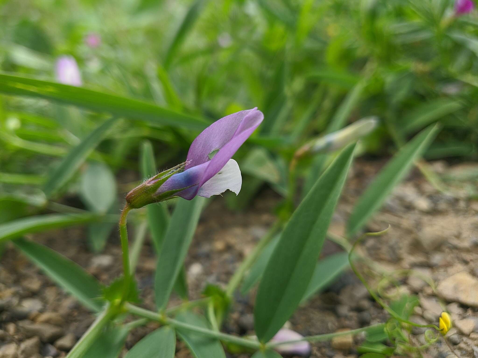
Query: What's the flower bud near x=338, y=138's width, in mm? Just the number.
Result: 3
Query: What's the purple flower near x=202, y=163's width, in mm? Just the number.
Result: 9
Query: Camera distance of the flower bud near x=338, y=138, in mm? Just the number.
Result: 101
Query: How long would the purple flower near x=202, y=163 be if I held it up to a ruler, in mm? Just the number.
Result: 20
